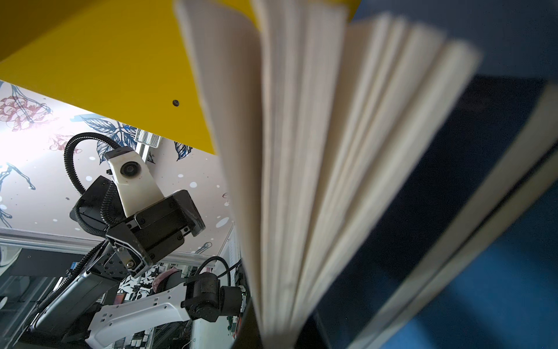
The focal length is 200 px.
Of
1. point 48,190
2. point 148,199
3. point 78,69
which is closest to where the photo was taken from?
point 78,69

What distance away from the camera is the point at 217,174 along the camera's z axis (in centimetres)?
69.1

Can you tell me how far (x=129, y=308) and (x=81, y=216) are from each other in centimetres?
25.9

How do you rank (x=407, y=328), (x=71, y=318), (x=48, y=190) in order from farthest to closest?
1. (x=48, y=190)
2. (x=71, y=318)
3. (x=407, y=328)

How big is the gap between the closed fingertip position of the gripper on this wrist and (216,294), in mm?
462

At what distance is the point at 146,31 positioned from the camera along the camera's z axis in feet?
0.528

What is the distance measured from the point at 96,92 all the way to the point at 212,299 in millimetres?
440

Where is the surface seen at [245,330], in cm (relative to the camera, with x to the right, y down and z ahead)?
(-1.0, 4.7, 6.3)

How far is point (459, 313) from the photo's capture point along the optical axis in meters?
0.075

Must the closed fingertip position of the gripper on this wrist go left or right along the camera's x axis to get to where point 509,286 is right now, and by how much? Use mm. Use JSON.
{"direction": "right", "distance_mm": 80}

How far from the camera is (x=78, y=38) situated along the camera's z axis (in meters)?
0.153

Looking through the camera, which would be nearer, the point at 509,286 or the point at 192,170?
the point at 509,286

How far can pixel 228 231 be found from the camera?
0.829 metres

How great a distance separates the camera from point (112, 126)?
0.549m

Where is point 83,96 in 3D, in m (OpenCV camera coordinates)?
(-0.168, -0.061, 0.170)

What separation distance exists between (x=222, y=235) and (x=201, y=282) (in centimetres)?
36.2

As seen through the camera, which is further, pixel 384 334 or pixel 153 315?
pixel 153 315

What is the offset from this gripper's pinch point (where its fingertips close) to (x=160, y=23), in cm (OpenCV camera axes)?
(-9.5, -16.4, 6.7)

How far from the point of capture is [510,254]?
68mm

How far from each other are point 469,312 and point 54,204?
93.6 centimetres

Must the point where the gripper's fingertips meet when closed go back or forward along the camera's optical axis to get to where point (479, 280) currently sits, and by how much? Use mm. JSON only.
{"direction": "back", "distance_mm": 21}

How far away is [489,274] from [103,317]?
0.626 meters

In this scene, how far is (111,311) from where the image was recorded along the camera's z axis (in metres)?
0.431

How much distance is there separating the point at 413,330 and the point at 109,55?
0.263 m

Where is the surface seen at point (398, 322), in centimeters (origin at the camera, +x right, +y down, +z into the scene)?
(5.4, 6.3, 8.8)

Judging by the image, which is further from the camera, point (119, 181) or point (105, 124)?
point (105, 124)

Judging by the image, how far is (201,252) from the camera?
2.775 ft
